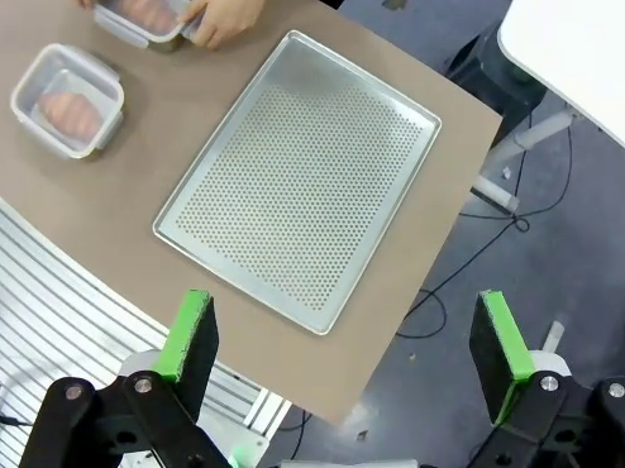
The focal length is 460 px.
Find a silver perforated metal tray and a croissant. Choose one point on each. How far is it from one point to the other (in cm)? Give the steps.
Silver perforated metal tray: pixel (289, 196), depth ≈ 69.8 cm
Croissant: pixel (70, 113), depth ≈ 62.1 cm
Difference across the image ≈ 36.6 cm
Depth difference = 69.8 - 62.1 = 7.7 cm
Straight-line distance = √(difference across the image² + depth difference²) = √(36.6² + 7.7²) = 37.4 cm
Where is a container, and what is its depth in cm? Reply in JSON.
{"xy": [65, 72], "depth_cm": 66.6}
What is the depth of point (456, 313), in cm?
161.4
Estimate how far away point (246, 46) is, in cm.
74.1
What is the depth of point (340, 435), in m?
1.46
